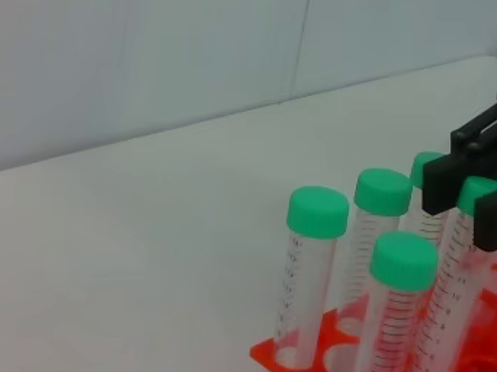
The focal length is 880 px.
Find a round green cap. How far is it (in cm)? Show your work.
Location: (404, 260)
Edges: (372, 254), (436, 268)
Size in the image = sqrt((436 - 372)^2 + (268 - 254)^2) = 66 px
Actual size: about 2.0 cm
Depth = focal length * actual size / size in the image = 880 * 2.0 / 66 = 26.7 cm
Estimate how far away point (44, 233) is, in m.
0.48
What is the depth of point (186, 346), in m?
0.41
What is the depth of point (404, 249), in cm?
28.2
